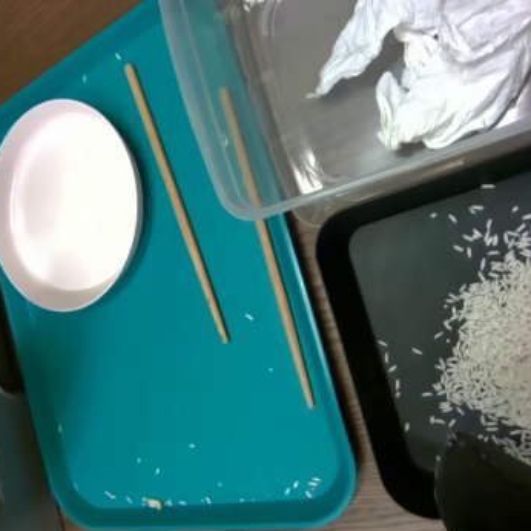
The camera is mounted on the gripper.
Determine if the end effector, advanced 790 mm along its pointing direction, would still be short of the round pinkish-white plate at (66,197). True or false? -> False.
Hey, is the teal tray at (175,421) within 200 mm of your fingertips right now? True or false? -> False.
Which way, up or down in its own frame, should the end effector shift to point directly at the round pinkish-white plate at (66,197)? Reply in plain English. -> To aim directly at the round pinkish-white plate at (66,197), the end effector must shift, in its own frame, down.
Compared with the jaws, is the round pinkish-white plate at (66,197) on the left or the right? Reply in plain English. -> To line up with the round pinkish-white plate at (66,197), the gripper must shift left.
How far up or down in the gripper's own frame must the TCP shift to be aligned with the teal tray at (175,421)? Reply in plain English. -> The up/down move of the end effector in its own frame that lines it up with the teal tray at (175,421) is 214 mm down.
